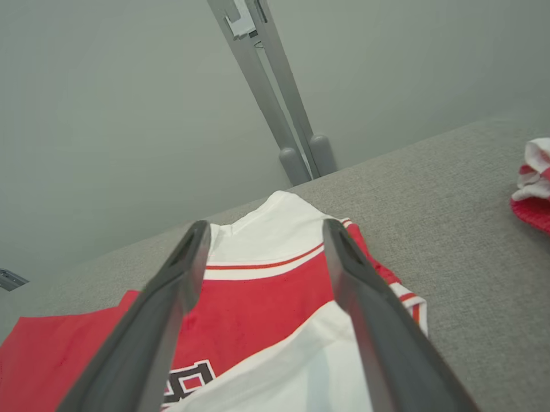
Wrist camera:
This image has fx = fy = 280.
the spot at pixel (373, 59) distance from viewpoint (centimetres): 48.5
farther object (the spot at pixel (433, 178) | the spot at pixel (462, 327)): spot at pixel (433, 178)
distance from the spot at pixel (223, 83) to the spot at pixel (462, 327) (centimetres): 48.6
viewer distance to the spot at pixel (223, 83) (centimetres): 50.1
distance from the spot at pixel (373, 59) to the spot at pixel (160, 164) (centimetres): 46.3
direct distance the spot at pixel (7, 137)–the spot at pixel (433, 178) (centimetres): 75.2
